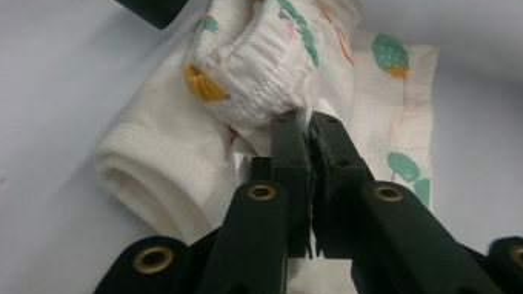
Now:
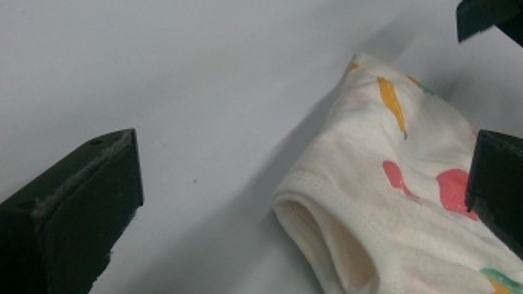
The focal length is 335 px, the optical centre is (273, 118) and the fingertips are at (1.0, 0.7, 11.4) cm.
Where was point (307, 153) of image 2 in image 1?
[129, 102]
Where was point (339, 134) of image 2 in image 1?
[168, 69]
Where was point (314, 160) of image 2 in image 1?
[132, 107]
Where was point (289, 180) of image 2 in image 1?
[103, 141]
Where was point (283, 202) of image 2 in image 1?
[106, 173]
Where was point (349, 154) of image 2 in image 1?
[180, 87]
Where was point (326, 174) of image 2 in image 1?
[144, 119]
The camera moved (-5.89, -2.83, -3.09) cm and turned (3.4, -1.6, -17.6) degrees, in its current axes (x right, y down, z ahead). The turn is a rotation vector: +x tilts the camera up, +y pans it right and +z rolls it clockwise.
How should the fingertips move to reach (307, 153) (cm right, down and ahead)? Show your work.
Same point in image 1: (129, 102)
Lens distortion: small
Corrected for the turn = (129, 102) rotated by (-3.4, 1.6, 17.6) degrees = (149, 81)
Parallax in x = 149 - 307 = -158 px
Pixels from centre = 149 - 273 = -124 px
Depth = (focal length × move right - pixels from centre × move ahead) / parallax = (335 × (-5.89) - (-124) × (-3.09)) / (-158) = (-1973.15 - 383.16) / (-158) = -2356.31 / (-158) = 14.9 cm
Right of the camera = (x - centre x) × depth / focal length = (307 - 273) × 14.9 / 335 = 1.5 cm
Down from the camera = (y - centre y) × depth / focal length = (153 - 118) × 14.9 / 335 = 1.6 cm
From the fingertips = (right, down, depth) - fingertips = (1.5, 1.6, 14.9) - (1.0, 0.7, 11.4) = (0.5, 0.9, 3.5) cm
Between the fingers? no
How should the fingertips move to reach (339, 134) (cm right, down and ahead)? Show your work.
Same point in image 1: (168, 69)
Lens distortion: small
Corrected for the turn = (168, 69) rotated by (-3.4, 1.6, 17.6) degrees = (195, 62)
Parallax in x = 195 - 339 = -144 px
Pixels from centre = 195 - 273 = -78 px
Depth = (focal length × move right - pixels from centre × move ahead) / parallax = (335 × (-5.89) - (-78) × (-3.09)) / (-144) = (-1973.15 - 241.02) / (-144) = -2214.17 / (-144) = 15.4 cm
Right of the camera = (x - centre x) × depth / focal length = (339 - 273) × 15.4 / 335 = 3.0 cm
Down from the camera = (y - centre y) × depth / focal length = (134 - 118) × 15.4 / 335 = 0.7 cm
From the fingertips = (right, down, depth) - fingertips = (3.0, 0.7, 15.4) - (1.0, 0.7, 11.4) = (2.0, 0.0, 4.0) cm
Between the fingers? no
